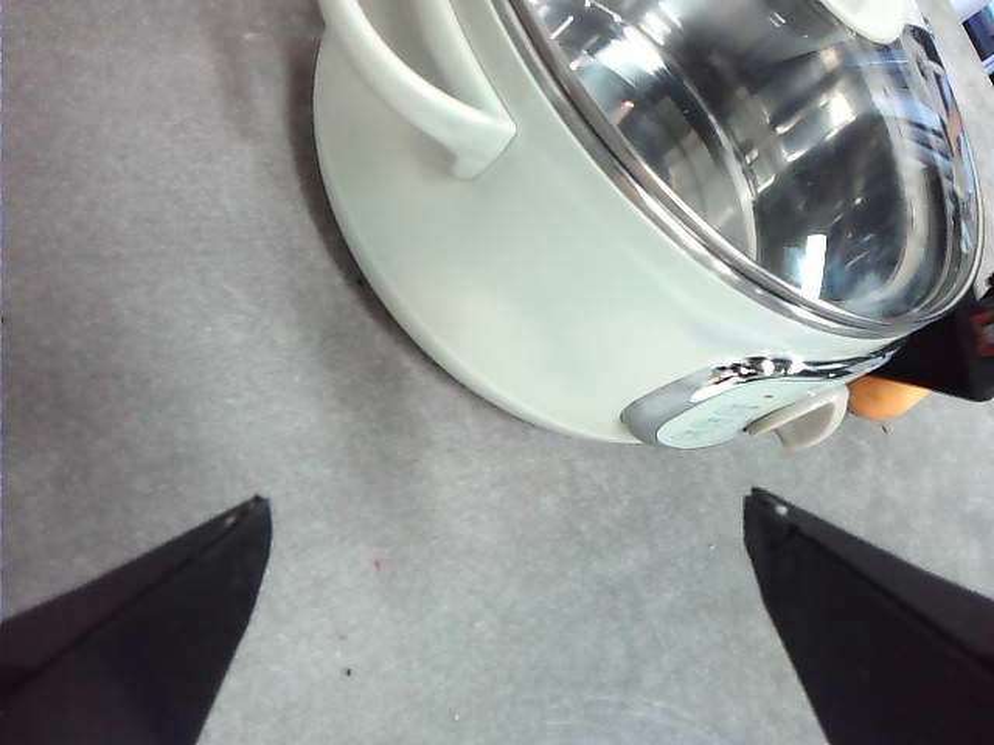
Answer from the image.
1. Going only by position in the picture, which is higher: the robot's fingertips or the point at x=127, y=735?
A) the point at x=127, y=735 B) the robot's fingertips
B)
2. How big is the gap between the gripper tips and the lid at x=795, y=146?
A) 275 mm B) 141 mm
A)
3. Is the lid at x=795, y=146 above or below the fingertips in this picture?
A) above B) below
A)
